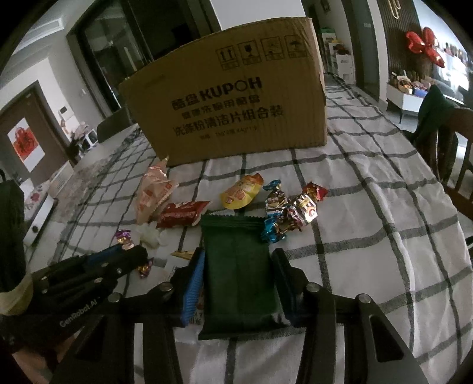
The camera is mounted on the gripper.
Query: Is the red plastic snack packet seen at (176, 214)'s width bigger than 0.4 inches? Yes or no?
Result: Yes.
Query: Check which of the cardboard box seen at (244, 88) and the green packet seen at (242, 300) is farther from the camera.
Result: Looks like the cardboard box.
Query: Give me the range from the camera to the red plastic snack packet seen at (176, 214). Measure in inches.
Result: 6.4 inches, roughly.
